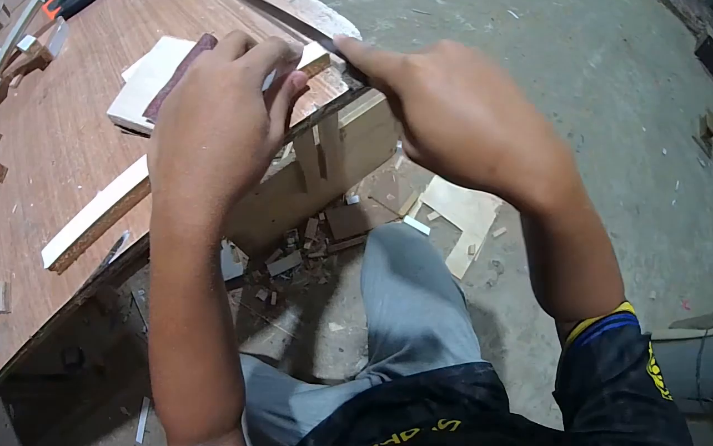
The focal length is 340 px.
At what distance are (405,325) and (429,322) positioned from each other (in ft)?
0.15

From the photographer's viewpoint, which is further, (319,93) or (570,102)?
(570,102)

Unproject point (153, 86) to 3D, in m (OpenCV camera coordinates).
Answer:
(-0.160, -0.106, 0.219)

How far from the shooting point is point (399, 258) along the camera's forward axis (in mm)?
640

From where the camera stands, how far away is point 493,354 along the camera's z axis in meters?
0.91

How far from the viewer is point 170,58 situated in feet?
0.76

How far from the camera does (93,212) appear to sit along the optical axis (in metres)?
0.19

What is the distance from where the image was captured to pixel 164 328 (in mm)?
201

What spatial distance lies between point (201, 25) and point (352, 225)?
755 millimetres

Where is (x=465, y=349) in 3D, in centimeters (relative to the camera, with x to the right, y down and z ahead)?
(19.4, 22.6, 55.9)

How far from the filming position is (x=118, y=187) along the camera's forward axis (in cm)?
20.0

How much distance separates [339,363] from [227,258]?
426mm

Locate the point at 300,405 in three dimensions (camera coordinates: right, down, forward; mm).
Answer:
(-98, 338, 561)

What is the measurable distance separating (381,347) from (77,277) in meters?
0.52

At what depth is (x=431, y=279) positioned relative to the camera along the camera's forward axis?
2.039 feet

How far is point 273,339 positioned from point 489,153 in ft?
2.86

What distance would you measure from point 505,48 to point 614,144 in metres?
0.68

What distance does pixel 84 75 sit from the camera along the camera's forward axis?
260mm

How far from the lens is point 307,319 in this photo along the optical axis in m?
0.93
